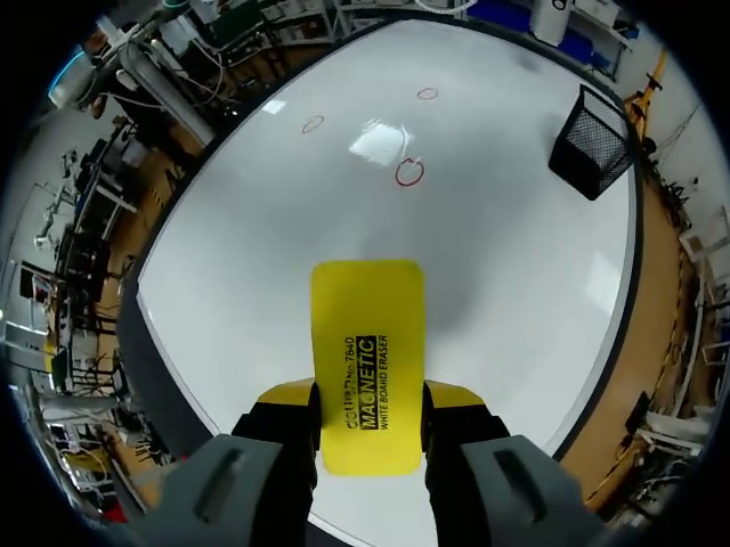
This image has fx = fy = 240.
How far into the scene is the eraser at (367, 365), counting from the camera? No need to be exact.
Approx. 9 centimetres.
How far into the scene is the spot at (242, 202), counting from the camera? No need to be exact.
Approx. 25 centimetres.
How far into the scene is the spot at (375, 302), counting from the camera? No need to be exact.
Approx. 10 centimetres.
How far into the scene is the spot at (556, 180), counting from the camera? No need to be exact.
Approx. 19 centimetres.
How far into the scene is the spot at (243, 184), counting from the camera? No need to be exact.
Approx. 26 centimetres.
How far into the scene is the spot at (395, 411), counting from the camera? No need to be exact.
Approx. 9 centimetres.
